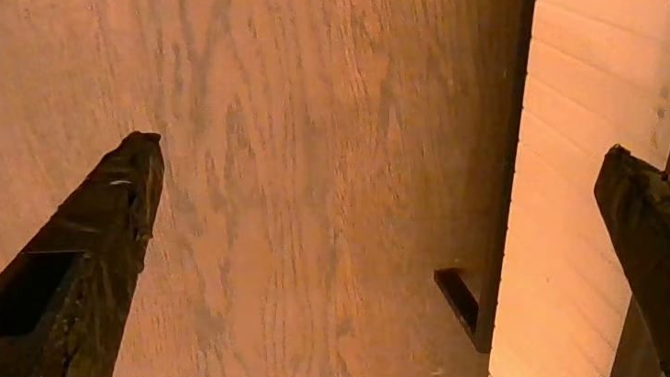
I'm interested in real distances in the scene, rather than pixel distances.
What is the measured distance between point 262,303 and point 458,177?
0.670 feet

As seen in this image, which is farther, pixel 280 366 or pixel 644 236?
pixel 280 366

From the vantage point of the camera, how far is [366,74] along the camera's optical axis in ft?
1.475

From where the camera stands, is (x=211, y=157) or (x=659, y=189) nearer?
(x=659, y=189)

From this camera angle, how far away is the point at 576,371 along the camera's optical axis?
0.333 m

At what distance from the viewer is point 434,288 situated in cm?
56.2

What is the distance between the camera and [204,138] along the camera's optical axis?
44.2 cm

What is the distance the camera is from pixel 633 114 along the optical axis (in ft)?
0.846

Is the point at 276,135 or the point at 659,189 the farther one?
the point at 276,135

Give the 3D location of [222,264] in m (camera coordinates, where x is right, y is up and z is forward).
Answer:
(-0.095, -0.064, 0.496)

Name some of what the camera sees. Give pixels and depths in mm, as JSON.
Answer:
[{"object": "cabinet drawer", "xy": [601, 45], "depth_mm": 276}, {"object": "bare wooden floor", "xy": [289, 138], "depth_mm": 458}]

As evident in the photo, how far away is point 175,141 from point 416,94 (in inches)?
7.41

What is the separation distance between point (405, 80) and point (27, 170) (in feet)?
0.941

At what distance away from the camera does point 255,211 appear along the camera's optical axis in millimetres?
480

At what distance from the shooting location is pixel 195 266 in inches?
19.31

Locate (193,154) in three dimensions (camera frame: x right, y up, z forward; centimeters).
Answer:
(-10.7, 2.6, 44.6)

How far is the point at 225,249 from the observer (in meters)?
0.489

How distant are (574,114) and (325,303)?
0.304 meters
